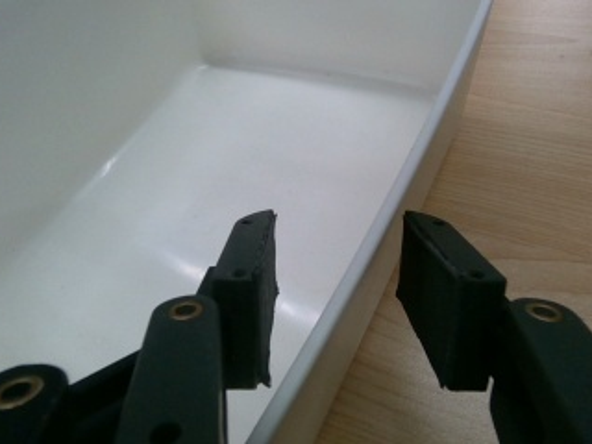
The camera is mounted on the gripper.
**How far is point <402, 76> from where the picture was taken, in cm? Round it. Tell me briefly.**
That's 23 cm.

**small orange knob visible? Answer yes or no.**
no

**Find the distance between point <480, 74> and the camera. Answer in cm. Round it. Tell me briefly.**
Point <480, 74> sits about 23 cm away.

